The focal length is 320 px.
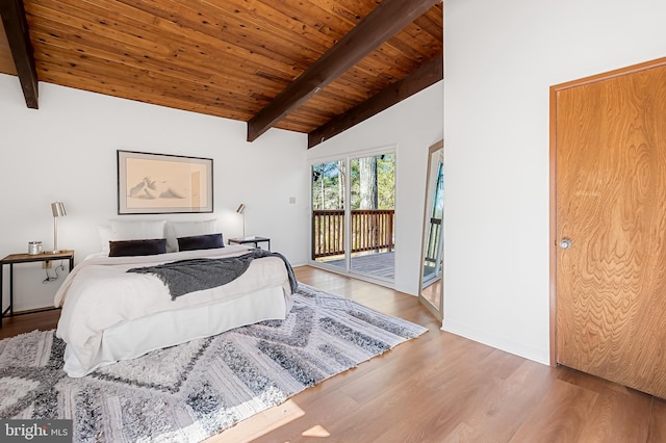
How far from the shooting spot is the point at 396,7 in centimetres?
278

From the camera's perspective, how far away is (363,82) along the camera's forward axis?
14.3 ft

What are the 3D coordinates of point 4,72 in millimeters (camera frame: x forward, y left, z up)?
(3395, 3435, 1562)

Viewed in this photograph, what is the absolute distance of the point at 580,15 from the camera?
2.20m

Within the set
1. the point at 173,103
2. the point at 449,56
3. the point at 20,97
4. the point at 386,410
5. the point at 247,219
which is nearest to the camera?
the point at 386,410

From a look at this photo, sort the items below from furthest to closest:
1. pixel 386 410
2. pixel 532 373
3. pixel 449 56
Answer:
pixel 449 56
pixel 532 373
pixel 386 410

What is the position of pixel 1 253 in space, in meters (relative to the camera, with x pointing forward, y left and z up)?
(3.45, 3.52, -0.34)

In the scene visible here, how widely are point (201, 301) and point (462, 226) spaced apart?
2.36 m

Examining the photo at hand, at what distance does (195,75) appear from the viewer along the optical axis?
151 inches

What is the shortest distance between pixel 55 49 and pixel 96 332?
281 centimetres

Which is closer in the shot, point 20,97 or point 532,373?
point 532,373

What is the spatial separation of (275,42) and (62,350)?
11.2ft

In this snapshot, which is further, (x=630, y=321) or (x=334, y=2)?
(x=334, y=2)

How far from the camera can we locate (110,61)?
3.41 meters

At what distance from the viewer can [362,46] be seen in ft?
10.3

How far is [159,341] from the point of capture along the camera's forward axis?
258cm

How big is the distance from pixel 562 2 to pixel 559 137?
0.94 metres

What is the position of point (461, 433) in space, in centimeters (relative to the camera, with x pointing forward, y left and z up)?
(168, -66, -109)

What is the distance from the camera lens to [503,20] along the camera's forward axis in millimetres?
2572

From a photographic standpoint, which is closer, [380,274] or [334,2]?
[334,2]

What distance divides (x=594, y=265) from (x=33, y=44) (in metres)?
5.07

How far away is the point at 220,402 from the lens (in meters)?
1.90

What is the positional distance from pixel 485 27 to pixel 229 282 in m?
3.07
